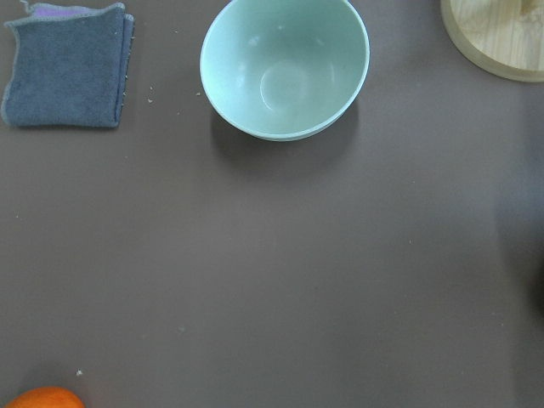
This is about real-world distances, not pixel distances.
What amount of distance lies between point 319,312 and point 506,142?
21.2 centimetres

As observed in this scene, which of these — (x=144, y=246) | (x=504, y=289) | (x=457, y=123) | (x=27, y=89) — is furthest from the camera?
(x=27, y=89)

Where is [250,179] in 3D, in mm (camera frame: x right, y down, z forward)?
(-21, -21, 357)

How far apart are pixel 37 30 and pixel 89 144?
13.6cm

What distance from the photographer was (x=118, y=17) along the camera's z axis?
1.262 ft

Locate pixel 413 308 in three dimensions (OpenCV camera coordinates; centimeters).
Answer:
(11.4, 8.6, 32.0)

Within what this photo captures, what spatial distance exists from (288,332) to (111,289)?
16.7 centimetres

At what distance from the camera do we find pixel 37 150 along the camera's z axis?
0.395 metres

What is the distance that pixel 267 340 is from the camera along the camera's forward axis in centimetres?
33.3

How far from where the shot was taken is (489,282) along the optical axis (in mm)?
314

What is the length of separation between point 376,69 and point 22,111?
0.342m

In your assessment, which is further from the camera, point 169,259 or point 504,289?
point 169,259

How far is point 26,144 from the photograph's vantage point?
39.8 cm

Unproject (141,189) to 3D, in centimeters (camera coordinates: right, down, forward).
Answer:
(-12.4, -1.3, 37.1)

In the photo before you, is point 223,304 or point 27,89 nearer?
point 223,304

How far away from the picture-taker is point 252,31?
34.2 centimetres

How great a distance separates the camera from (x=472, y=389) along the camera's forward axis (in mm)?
304

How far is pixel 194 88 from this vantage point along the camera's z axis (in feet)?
1.241

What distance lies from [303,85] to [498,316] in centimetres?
25.0

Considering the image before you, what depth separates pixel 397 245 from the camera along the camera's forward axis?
329 mm

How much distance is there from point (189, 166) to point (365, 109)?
0.556ft

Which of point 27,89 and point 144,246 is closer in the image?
point 144,246

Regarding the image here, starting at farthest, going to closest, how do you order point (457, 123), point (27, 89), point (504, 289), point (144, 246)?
point (27, 89), point (144, 246), point (457, 123), point (504, 289)
